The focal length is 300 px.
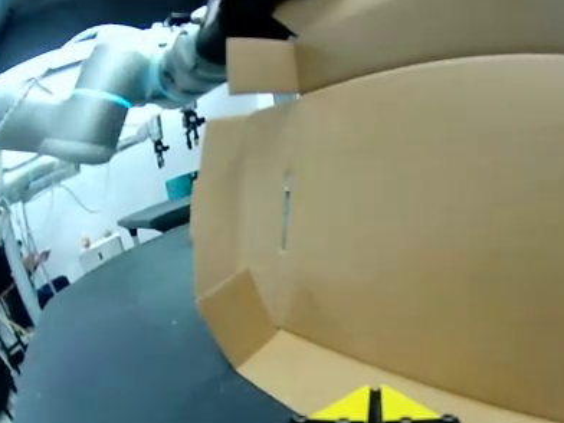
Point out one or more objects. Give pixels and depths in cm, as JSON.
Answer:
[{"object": "panel", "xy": [495, 222], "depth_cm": 8.2}]

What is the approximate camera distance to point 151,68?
1.103 feet

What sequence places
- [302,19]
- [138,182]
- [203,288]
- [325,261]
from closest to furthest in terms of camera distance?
[325,261], [302,19], [203,288], [138,182]

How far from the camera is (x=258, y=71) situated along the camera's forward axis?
0.161m

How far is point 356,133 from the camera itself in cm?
13.2

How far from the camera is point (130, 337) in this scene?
214mm

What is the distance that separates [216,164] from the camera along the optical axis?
20.9cm

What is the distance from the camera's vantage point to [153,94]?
35.9 cm

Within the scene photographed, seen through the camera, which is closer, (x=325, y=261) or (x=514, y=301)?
(x=514, y=301)

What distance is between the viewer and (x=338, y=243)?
138 mm

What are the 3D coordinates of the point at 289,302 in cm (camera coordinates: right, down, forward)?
(0.4, 5.1, 16.5)

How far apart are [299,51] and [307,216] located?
10.4 centimetres

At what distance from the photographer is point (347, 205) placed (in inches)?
5.30

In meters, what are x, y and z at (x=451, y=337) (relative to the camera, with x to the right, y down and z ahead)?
(0.062, 0.047, 0.093)

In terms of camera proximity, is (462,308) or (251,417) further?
(251,417)

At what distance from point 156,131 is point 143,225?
0.960m

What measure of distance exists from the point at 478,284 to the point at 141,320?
0.261 meters

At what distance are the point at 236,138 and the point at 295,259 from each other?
3.88 inches
